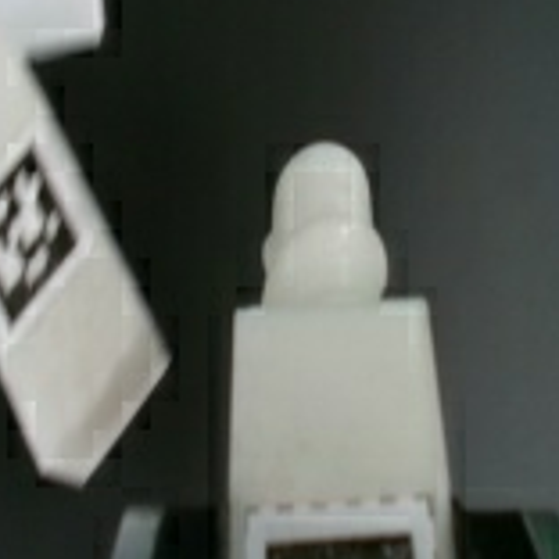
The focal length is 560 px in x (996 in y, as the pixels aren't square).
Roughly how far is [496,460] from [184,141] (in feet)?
0.34

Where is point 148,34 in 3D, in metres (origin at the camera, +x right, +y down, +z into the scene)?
(-0.039, -0.042, 0.171)

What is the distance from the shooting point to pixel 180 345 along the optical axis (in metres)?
0.16

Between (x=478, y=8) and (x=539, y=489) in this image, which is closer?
(x=539, y=489)

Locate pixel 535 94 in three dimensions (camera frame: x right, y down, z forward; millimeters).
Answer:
(80, -32, 173)

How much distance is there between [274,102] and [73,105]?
5.8 cm

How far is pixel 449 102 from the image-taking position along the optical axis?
0.565ft

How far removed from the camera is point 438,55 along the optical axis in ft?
0.57

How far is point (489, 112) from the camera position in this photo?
172 mm

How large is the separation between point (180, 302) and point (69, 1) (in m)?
0.06

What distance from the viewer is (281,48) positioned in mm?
172

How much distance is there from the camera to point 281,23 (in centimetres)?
17.3

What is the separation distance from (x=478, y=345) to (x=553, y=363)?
0.02 metres

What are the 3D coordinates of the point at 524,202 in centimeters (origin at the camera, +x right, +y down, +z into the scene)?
(7.4, -1.3, 16.8)

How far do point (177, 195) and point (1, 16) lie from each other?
0.196 feet

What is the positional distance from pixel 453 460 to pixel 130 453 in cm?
8.8

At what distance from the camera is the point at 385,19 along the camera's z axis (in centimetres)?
17.5

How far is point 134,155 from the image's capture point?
0.17 metres

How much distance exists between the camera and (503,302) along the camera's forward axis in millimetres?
163
